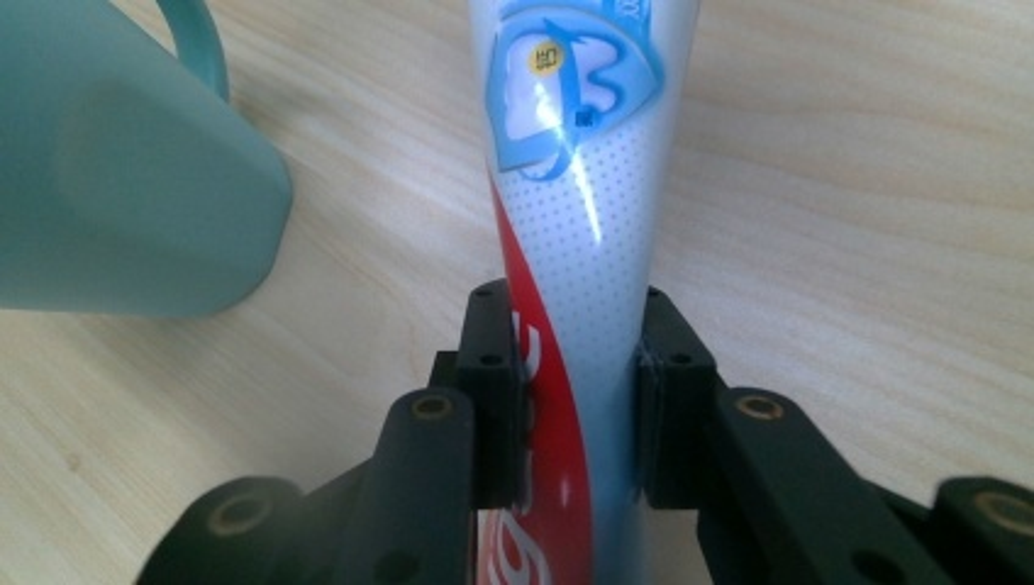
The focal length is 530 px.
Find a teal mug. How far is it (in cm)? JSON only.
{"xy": [145, 181], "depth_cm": 12.5}
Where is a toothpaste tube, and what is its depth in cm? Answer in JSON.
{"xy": [579, 57], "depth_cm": 7.7}
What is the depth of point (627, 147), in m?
0.08
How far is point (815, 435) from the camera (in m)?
0.07
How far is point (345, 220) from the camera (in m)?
0.18
